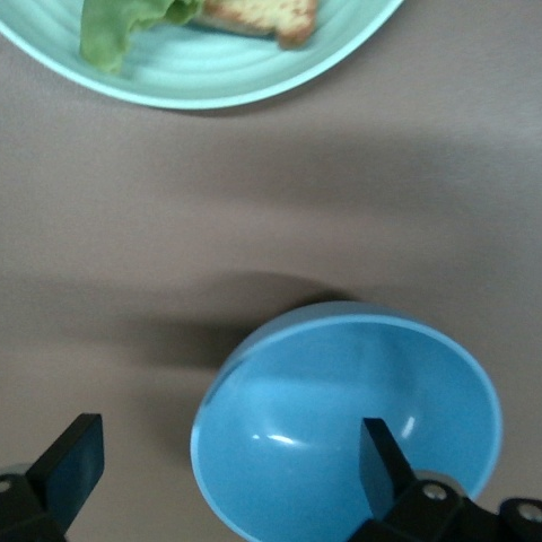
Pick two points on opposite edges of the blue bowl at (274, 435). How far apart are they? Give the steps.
Physical span: about 13.1 cm
Edge pixels: (193, 467), (482, 371)
Span in pixels = sqrt((482 - 193)^2 + (467 - 371)^2) = 305 px
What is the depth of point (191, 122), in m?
0.195
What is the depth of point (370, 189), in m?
0.207
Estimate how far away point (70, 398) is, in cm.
24.3
